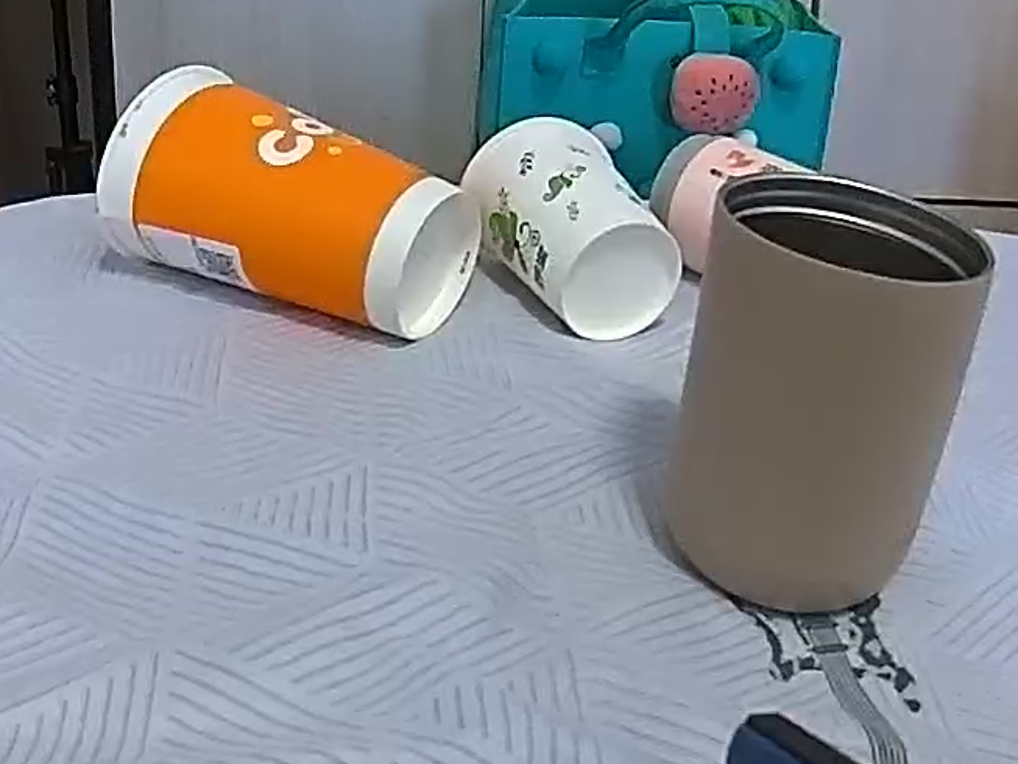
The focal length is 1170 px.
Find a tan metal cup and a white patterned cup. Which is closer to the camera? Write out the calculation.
Tan metal cup: pixel (825, 393), depth ≈ 26.6 cm
White patterned cup: pixel (568, 220), depth ≈ 42.9 cm
Comparison: 26.6 < 42.9
Closer to the camera: tan metal cup
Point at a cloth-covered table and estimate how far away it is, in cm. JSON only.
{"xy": [328, 580], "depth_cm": 30.8}
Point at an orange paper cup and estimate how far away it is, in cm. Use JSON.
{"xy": [281, 208], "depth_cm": 42.5}
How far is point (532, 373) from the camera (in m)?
0.415
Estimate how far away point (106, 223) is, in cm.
46.7
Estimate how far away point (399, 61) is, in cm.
105.8
